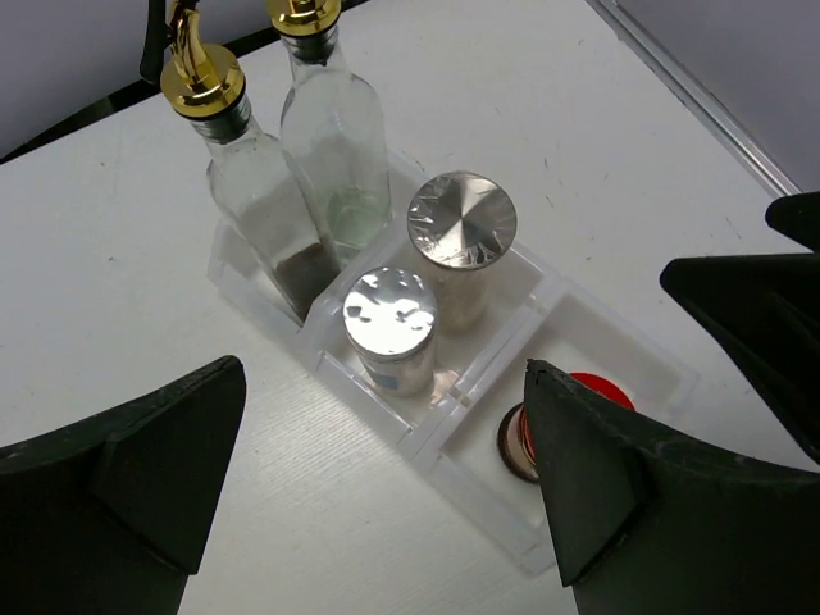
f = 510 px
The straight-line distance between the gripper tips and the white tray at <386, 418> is 9.9 in.
